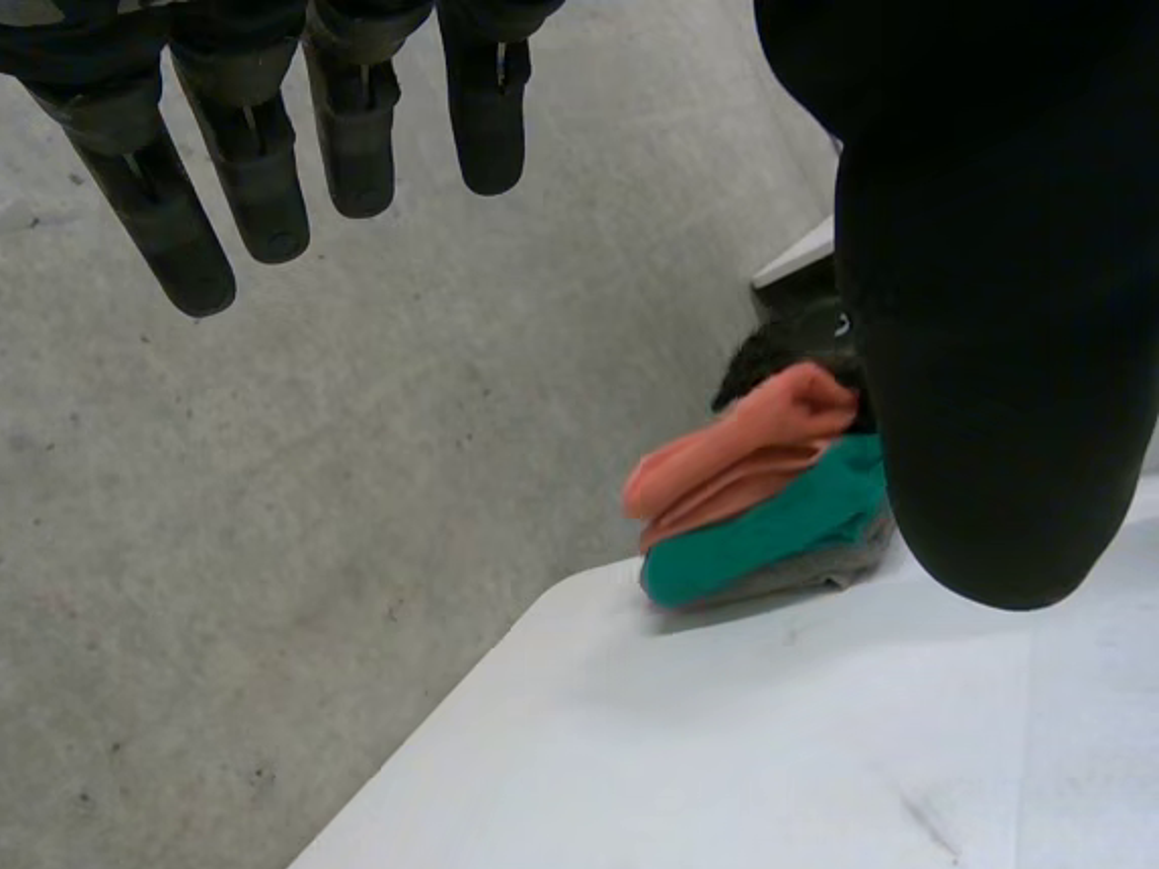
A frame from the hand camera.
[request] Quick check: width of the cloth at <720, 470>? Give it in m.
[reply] 0.067 m.
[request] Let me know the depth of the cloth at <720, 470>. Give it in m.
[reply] 0.602 m.
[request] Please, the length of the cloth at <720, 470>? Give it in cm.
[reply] 19.1 cm.
